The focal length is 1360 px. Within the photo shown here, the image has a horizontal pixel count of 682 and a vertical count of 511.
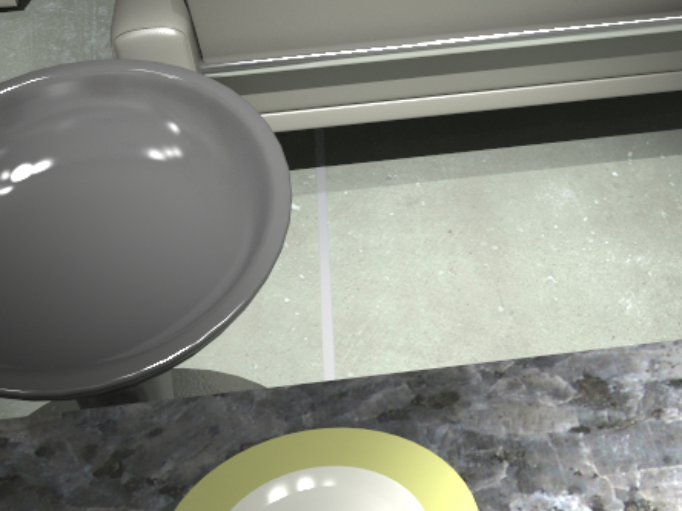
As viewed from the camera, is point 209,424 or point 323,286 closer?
point 209,424

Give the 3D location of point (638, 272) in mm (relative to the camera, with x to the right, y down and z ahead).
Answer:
(593, 33, 2679)

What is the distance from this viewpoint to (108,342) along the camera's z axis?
142 centimetres

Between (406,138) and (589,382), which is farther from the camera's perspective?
(406,138)

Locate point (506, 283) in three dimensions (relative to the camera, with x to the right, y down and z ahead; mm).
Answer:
(329, 55, 2700)

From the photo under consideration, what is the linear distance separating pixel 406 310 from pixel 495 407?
164cm

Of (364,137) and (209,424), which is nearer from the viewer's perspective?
(209,424)

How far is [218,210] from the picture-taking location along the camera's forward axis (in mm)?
1568

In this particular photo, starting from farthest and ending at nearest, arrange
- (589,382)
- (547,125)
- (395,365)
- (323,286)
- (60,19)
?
(60,19)
(547,125)
(323,286)
(395,365)
(589,382)

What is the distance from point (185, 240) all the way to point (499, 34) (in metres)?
1.27

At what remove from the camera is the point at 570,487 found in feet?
3.14

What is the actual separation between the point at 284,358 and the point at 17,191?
1.04 meters

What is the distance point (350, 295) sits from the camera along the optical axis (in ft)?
8.95

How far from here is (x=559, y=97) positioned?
2.83 metres

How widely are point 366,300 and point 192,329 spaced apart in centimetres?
133

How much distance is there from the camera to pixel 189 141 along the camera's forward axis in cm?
162

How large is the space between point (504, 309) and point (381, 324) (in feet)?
0.79

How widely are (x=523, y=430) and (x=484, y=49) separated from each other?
1.74 metres

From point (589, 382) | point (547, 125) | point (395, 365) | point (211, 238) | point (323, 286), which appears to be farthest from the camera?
point (547, 125)

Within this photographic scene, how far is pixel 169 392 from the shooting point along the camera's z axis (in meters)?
1.62

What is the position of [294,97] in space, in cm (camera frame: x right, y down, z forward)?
(-9, -32, 280)

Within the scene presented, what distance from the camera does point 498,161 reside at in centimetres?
304

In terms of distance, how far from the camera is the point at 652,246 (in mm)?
2739
